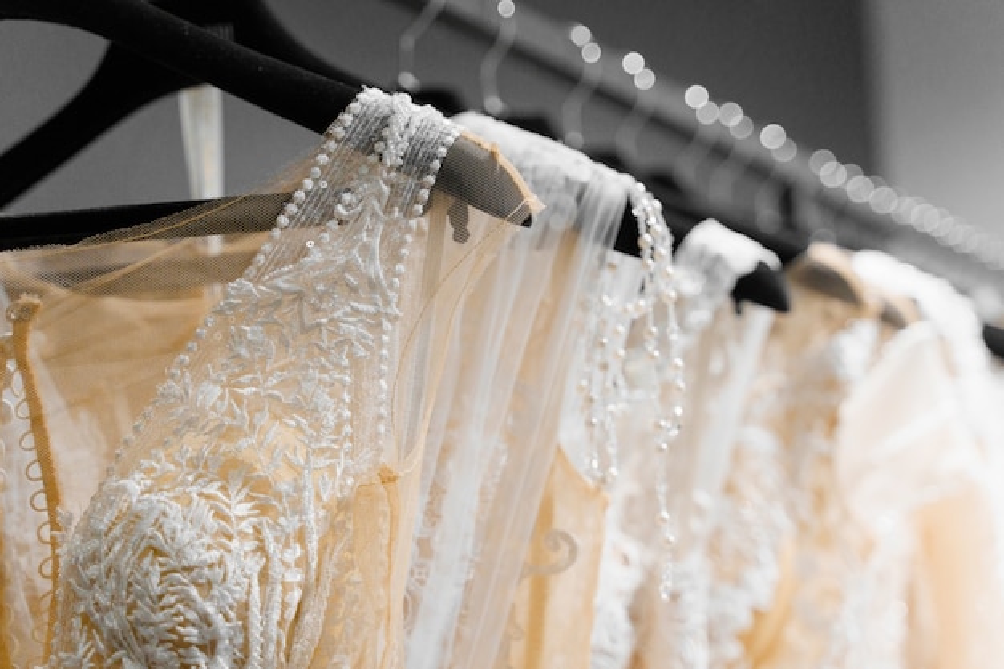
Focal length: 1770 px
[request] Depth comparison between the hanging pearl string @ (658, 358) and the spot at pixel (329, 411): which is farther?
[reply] The hanging pearl string @ (658, 358) is deeper.
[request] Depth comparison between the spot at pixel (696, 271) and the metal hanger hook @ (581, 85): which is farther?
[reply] The metal hanger hook @ (581, 85) is deeper.
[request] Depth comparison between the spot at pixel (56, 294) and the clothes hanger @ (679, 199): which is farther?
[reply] The clothes hanger @ (679, 199) is deeper.
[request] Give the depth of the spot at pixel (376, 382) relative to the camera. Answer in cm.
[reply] 88 centimeters or so.
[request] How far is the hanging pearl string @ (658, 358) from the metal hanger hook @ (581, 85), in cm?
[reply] Somewhere around 40 centimeters.
